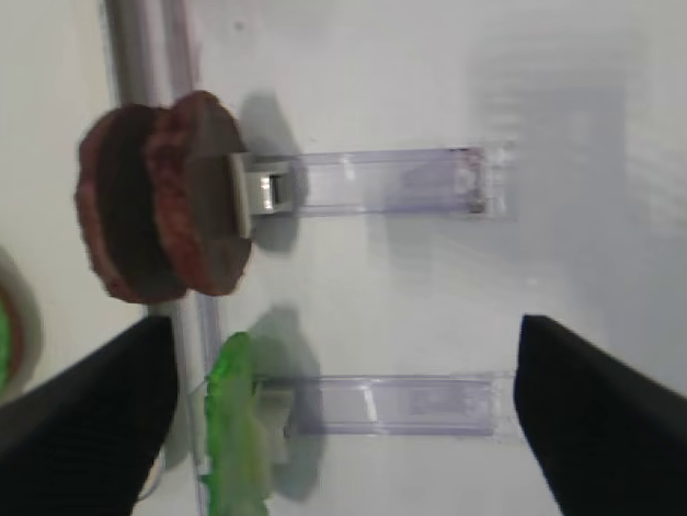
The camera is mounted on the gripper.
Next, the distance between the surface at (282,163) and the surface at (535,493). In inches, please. My estimate is 9.2 in.
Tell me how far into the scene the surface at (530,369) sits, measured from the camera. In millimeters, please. The depth is 113 mm.
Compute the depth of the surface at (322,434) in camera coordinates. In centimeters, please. I'd say 31.6 cm.
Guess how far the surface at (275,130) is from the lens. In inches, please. Its depth is about 11.2 in.
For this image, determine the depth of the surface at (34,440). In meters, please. Roughly 0.072 m.
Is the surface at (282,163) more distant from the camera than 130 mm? yes
